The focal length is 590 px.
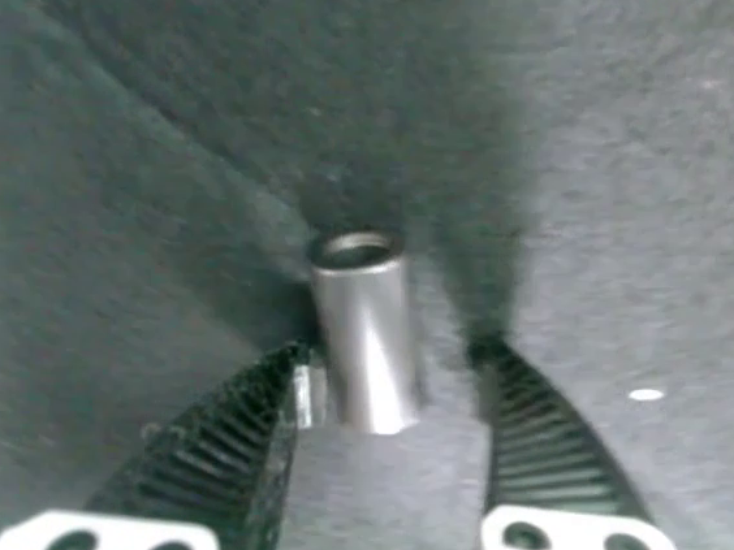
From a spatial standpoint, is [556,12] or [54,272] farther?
[54,272]

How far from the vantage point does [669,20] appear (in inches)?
3.35

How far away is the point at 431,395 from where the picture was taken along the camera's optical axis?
0.389ft

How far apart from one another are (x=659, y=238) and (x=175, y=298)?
86 mm

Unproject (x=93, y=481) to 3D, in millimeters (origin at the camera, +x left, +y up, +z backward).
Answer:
(60, -46, -131)

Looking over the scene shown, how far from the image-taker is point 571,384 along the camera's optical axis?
11.7 centimetres

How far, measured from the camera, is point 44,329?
11.3 centimetres

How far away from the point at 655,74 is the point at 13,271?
11.2 cm

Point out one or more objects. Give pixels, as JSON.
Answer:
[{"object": "metal sleeve", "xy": [363, 336]}]

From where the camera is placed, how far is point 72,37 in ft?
0.291

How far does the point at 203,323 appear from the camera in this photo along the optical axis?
0.110m

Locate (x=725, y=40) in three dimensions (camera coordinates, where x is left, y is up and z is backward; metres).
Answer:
(-0.053, 0.035, -0.086)

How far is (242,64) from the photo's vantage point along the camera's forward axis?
9.0 centimetres

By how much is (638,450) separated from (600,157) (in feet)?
0.214

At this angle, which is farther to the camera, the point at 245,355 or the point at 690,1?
the point at 245,355

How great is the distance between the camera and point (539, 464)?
3.53 inches

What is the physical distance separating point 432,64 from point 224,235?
0.046 metres
